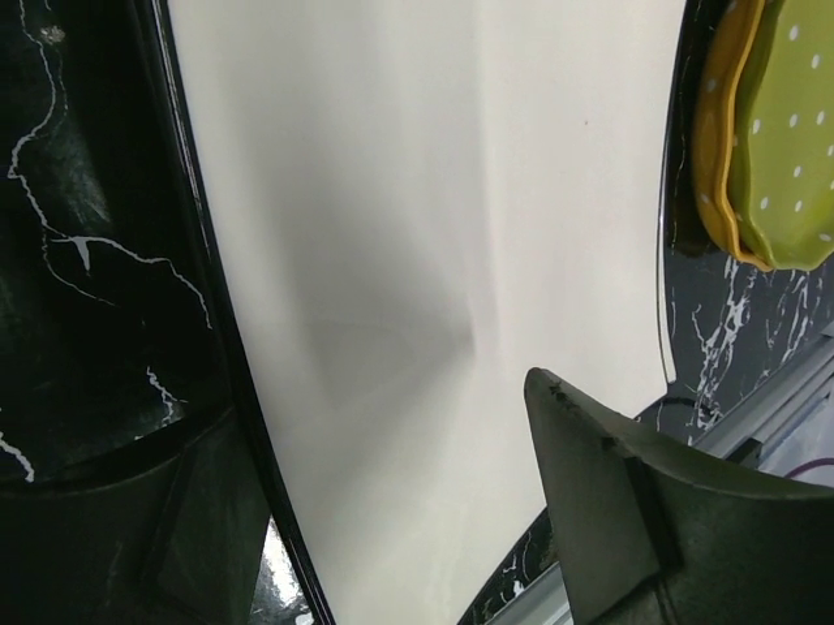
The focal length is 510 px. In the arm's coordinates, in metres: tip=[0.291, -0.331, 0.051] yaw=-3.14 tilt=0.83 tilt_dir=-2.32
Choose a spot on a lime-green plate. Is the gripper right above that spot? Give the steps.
Lime-green plate: at (779, 189)
Spot straight below the gripper: (389, 370)
Error right in the image: about 0.280 m
Error up in the image: about 0.051 m
Image right, in the arm's axes = (cos(yaw), sin(yaw)) = (cos(-3.14), sin(-3.14)) = (-1.000, -0.002)
Image up, in the arm's axes = (-sin(yaw), cos(yaw)) = (0.002, -1.000)
Move = error right * image right + error up * image up = 0.280 * (-1.000, -0.002) + 0.051 * (0.002, -1.000) = (-0.280, -0.052) m
Goal = tip + move = (0.291, -0.331) + (-0.280, -0.052) = (0.011, -0.383) m
Length of the move = sqrt((-0.280)^2 + (-0.052)^2) = 0.285 m
Lined up (within 0.02 m)? 0.285 >= 0.02, so no
